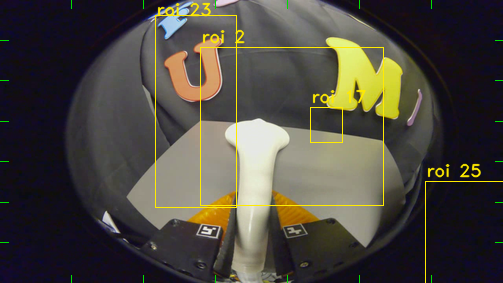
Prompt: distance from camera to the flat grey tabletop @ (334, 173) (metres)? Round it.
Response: roughly 0.13 meters

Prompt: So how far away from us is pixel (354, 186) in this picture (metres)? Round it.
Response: roughly 0.11 meters

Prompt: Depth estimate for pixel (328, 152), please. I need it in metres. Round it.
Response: roughly 0.16 meters

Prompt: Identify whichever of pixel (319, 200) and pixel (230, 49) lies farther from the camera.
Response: pixel (230, 49)

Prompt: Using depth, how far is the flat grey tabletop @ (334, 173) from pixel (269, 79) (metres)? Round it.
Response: roughly 0.35 meters

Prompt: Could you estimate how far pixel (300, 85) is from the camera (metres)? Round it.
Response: roughly 0.33 meters

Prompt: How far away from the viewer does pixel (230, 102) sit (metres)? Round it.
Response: roughly 0.42 meters

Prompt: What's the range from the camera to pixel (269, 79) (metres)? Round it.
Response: roughly 0.34 meters

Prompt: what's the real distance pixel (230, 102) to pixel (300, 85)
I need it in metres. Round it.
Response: roughly 0.25 meters

